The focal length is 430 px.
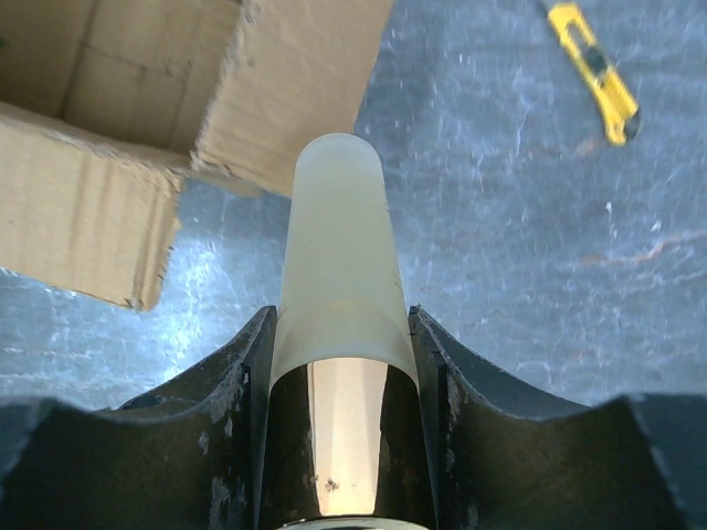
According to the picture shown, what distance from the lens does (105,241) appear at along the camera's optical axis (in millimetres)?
204

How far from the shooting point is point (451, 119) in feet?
1.212

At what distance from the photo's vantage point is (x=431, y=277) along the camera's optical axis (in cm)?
38.3

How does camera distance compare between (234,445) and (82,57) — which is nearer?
(234,445)

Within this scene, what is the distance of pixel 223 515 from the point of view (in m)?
0.078

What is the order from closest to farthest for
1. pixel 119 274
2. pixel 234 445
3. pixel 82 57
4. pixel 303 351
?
pixel 234 445
pixel 303 351
pixel 119 274
pixel 82 57

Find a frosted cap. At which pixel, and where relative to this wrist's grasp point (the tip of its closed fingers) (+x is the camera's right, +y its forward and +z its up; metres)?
(337, 232), offset (-0.003, 0.000, 0.030)

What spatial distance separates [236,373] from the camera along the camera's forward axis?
0.091 meters

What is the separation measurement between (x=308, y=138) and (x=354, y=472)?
0.176m

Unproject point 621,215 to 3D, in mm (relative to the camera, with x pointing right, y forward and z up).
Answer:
(241, 382, 44)

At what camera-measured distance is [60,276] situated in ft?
0.687

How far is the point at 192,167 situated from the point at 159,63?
0.220 metres

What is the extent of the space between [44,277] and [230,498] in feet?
0.613

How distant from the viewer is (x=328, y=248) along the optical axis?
0.143 metres

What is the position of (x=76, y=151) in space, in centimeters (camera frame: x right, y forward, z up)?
(-12.5, 19.4, 5.2)

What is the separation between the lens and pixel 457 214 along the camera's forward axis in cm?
37.8

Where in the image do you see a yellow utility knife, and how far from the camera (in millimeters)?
[594, 72], 361 millimeters

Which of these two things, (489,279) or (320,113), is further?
(489,279)

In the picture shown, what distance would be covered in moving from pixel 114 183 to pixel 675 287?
45.3cm
